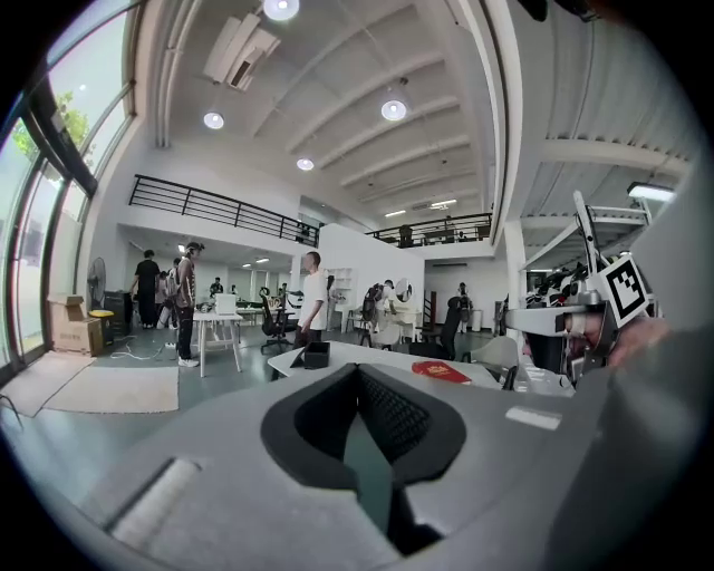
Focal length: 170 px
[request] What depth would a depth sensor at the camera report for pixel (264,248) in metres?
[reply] I'd say 4.84 m.
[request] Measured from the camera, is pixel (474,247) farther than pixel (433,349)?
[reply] yes
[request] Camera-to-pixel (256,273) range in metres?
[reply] 8.56 m.
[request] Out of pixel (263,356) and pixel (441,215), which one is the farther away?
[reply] I'd go with pixel (441,215).
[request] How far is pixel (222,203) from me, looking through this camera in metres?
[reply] 3.77 m from the camera.
